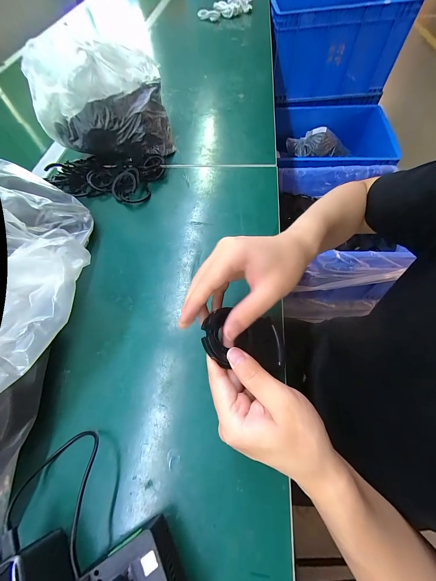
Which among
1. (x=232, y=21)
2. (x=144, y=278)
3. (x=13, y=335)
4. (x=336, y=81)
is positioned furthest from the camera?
(x=336, y=81)

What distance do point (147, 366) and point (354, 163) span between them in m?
1.011

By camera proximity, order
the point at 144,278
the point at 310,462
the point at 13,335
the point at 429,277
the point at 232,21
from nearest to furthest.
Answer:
the point at 310,462 → the point at 13,335 → the point at 429,277 → the point at 144,278 → the point at 232,21

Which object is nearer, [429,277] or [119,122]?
[429,277]

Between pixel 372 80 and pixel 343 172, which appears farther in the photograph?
pixel 372 80

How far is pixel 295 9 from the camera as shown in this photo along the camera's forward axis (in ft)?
2.698

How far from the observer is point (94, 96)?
0.326m

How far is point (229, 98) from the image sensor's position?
0.549 metres

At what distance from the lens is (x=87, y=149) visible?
42.4cm

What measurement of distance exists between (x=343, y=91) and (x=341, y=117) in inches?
4.58

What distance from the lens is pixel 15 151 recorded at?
2.644ft

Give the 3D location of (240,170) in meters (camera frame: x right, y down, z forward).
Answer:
(0.041, -0.223, 0.425)

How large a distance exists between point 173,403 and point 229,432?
0.095m

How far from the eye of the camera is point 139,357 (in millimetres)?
271

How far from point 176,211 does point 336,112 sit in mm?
1142

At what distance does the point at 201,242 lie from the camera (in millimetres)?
349

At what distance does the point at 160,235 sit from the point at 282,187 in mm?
692

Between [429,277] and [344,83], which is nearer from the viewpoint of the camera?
[429,277]

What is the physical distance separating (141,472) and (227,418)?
0.119 metres

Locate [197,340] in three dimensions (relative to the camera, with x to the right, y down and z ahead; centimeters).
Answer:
(-2.5, 5.8, 27.0)

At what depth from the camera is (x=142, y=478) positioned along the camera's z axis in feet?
0.708

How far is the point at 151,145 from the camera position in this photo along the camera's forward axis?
427 millimetres

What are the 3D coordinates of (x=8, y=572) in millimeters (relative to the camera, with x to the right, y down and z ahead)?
(-141, 191, 155)
